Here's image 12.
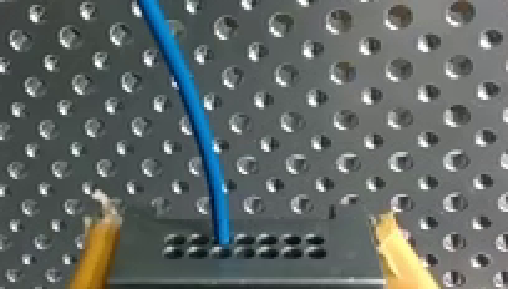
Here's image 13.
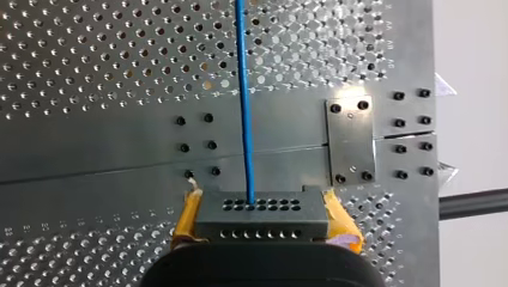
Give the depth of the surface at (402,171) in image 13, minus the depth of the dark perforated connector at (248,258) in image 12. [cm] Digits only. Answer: 29.9
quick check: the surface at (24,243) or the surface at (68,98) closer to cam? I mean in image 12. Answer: surface at (68,98)
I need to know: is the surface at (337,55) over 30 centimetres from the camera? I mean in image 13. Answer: yes
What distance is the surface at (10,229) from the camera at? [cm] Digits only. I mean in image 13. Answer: 40.1
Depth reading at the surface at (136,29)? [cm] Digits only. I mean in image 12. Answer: 27.4
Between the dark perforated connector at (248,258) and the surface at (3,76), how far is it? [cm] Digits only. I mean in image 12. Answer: 20.7
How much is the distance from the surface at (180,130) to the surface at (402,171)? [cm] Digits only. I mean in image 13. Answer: 25.7
